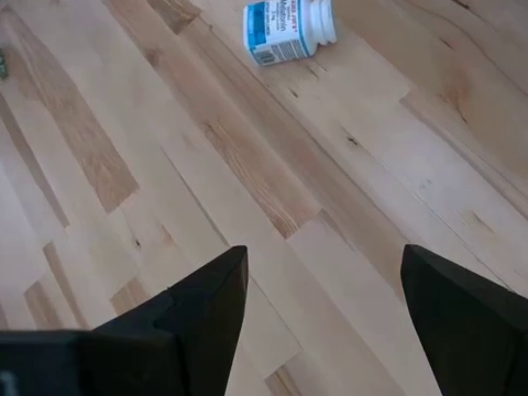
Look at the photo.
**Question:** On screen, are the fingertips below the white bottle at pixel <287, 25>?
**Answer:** Yes.

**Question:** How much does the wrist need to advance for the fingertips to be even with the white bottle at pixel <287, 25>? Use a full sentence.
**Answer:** Along the tool axis, the white bottle at pixel <287, 25> sits beyond the tool tip by 10.1 inches.

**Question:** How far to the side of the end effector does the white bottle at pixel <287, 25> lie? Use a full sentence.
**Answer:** In the left-right direction, the white bottle at pixel <287, 25> is displaced from the claw by 0.7 inches left.

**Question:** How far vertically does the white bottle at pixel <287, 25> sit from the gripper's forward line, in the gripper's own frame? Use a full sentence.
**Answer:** In the wrist camera image, the vertical offset of the white bottle at pixel <287, 25> from the gripper's pointing line is 3.6 inches up.

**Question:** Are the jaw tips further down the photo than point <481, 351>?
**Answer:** No.

